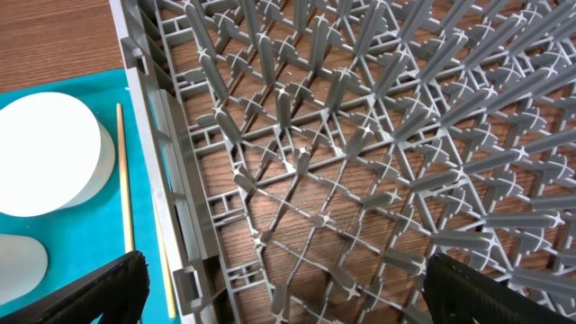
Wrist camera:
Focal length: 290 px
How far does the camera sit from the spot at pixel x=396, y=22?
Roughly 32.6 cm.

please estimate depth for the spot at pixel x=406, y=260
Roughly 21.7 cm.

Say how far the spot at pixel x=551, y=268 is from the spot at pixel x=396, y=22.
Roughly 29.5 cm.

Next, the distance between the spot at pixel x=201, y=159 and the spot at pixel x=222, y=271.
Roughly 11.8 cm.

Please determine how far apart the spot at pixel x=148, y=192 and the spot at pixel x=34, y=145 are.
Roughly 11.1 cm.

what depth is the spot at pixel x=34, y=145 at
Roughly 27.5 cm.

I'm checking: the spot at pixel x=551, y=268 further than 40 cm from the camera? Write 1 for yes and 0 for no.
0

